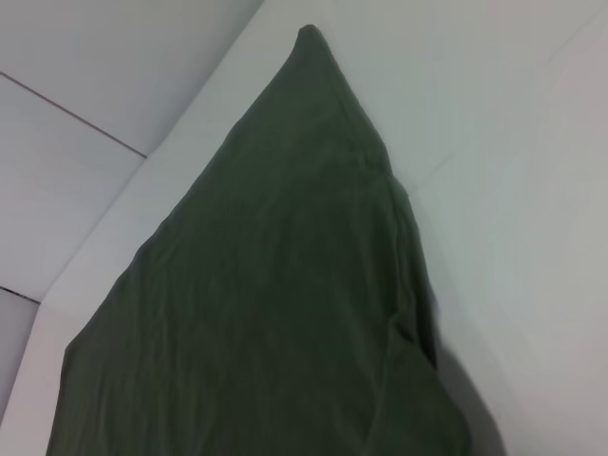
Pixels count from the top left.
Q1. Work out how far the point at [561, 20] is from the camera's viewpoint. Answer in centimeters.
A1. About 30.3cm from the camera.

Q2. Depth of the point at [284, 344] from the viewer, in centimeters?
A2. About 35.9cm from the camera.

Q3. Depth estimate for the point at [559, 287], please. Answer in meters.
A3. 0.231m, roughly.

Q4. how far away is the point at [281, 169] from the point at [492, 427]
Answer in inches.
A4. About 12.2in, straight-line.

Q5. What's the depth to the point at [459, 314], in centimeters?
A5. 26.4cm from the camera.

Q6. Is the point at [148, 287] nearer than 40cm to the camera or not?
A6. No

